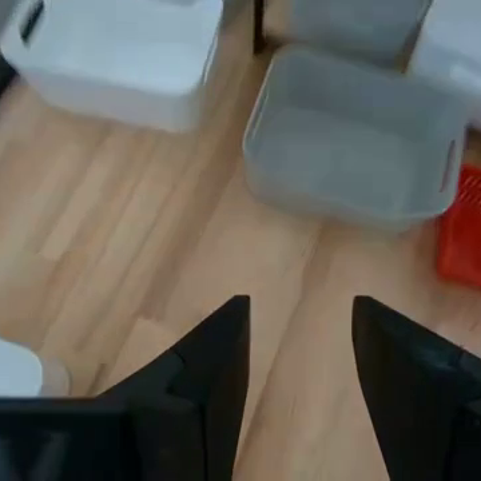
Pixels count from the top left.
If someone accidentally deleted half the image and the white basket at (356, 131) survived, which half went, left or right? Left.
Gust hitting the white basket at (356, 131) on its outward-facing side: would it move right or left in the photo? Left.
